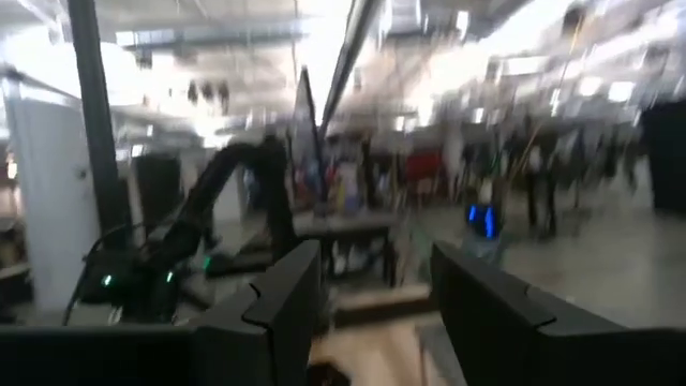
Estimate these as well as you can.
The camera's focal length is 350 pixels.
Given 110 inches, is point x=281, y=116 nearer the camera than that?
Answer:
No.
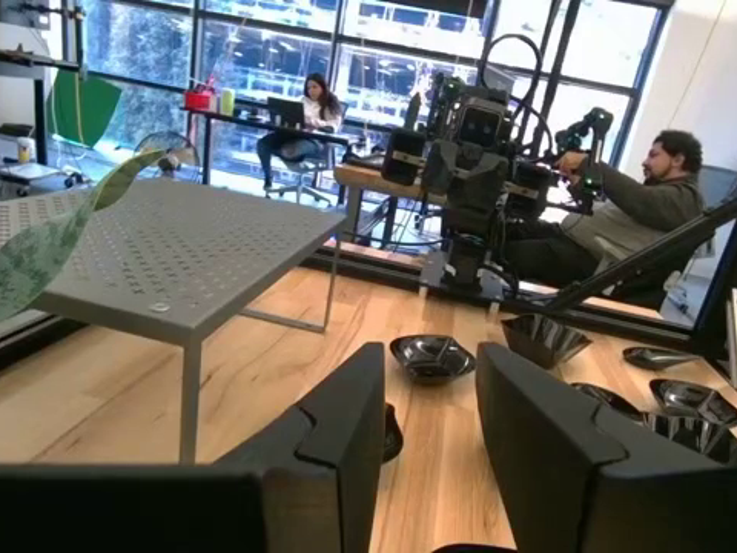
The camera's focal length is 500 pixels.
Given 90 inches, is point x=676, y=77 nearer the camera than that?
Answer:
No.
